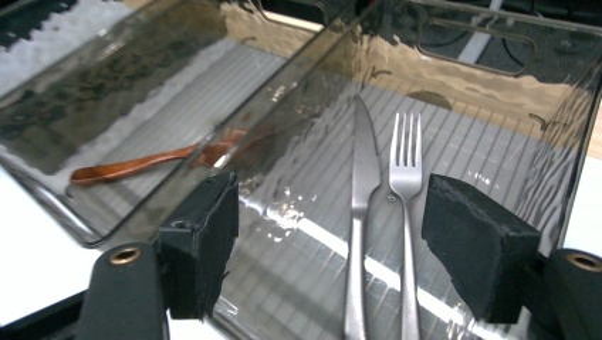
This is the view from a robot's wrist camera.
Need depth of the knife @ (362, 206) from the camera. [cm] Close to 21.9cm.
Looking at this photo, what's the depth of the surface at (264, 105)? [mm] The camera is 201mm from the surface at (264, 105).
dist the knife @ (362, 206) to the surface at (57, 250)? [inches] Close to 9.4in.
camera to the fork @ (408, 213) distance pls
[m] It's 0.212m away.
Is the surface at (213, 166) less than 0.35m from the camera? yes
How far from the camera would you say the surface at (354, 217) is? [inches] Roughly 8.5in from the viewpoint.
